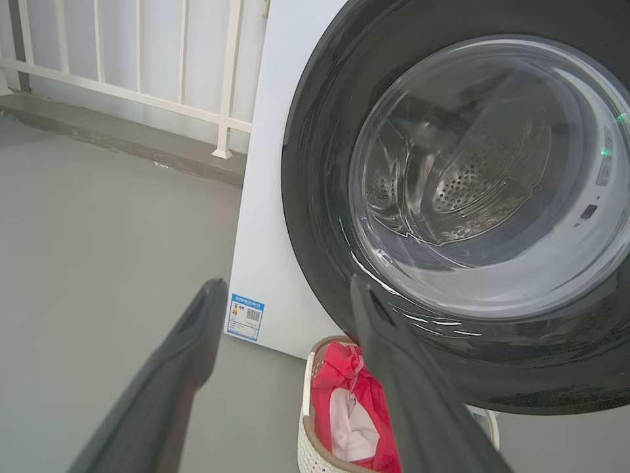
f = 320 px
Prompt: Which is closer to the camera if you compare the spot at pixel (124, 133) and the spot at pixel (282, 433)?
Response: spot at pixel (282, 433)

Prompt: Please identify which of the white railing at (142, 97) and the spot at pixel (77, 207) is nearest the camera.
Response: spot at pixel (77, 207)

Prompt: What distance is the spot at pixel (118, 201) from the camera at? Answer in inches. No need to be exact. Digits only.
Response: 37

Prompt: Estimate the distance from the camera to the spot at pixel (329, 217). Answer in inches. No need to be exact. Digits only.
Response: 18

Prompt: Depth to the spot at pixel (20, 40), please. Answer in inches. No need to be exact. Digits only.
Response: 42

Prompt: How far back from the lens is the spot at pixel (248, 18)? Answer in inches. No need to be exact. Digits only.
Response: 38

